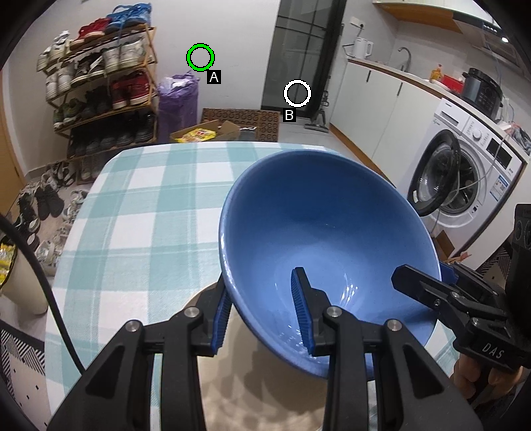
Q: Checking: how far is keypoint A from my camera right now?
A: Approximately 83.0 centimetres
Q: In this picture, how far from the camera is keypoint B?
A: Approximately 172.3 centimetres
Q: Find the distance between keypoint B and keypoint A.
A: Approximately 117.6 centimetres
